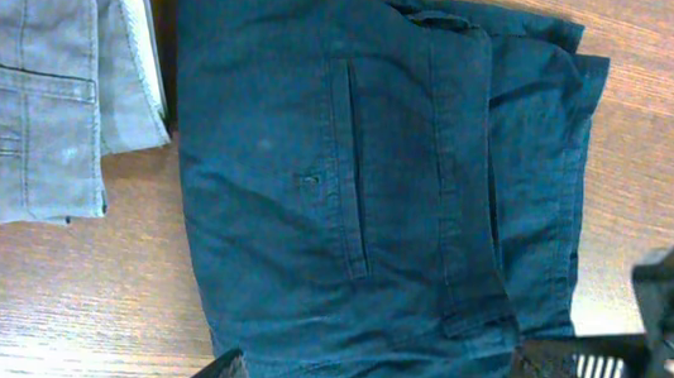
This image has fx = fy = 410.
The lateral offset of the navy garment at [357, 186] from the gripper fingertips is 1.6 cm to the left.
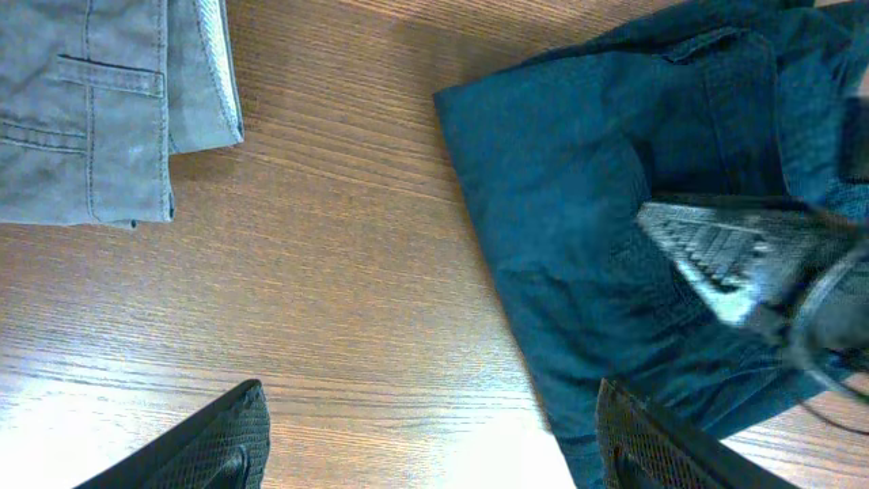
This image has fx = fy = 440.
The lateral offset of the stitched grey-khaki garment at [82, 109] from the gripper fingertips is 17.7 cm to the left.
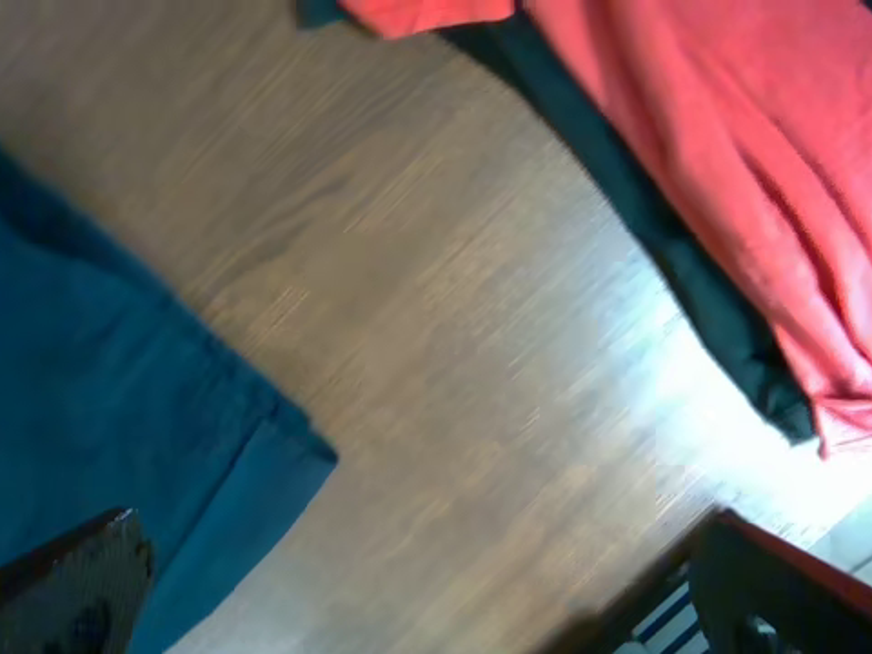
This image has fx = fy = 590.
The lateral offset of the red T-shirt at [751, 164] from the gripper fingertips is 18.0 cm to the right.
